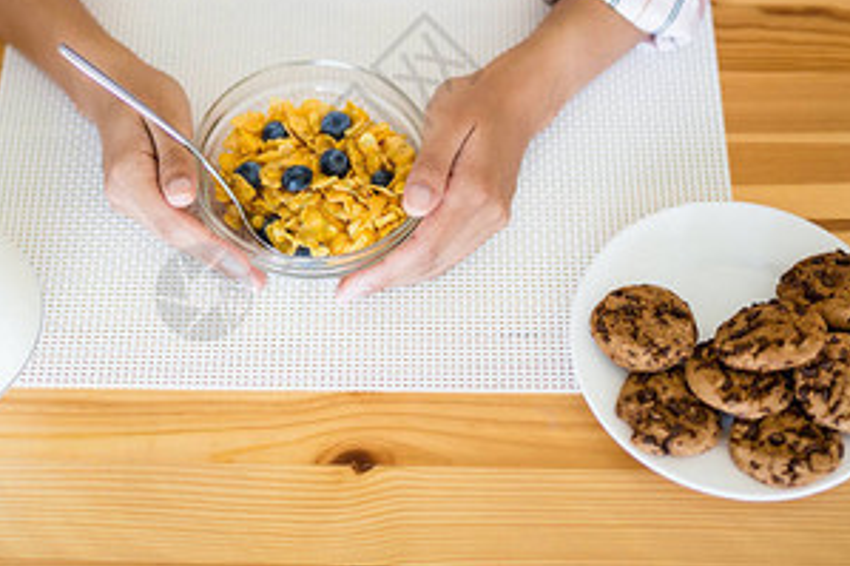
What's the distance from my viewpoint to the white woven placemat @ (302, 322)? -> 929 mm
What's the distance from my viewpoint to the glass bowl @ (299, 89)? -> 995 mm
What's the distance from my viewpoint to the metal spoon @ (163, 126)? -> 896 mm
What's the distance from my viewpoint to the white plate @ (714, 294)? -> 917 mm
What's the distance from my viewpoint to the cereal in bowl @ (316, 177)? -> 923 mm
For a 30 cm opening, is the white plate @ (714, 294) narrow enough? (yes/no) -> yes
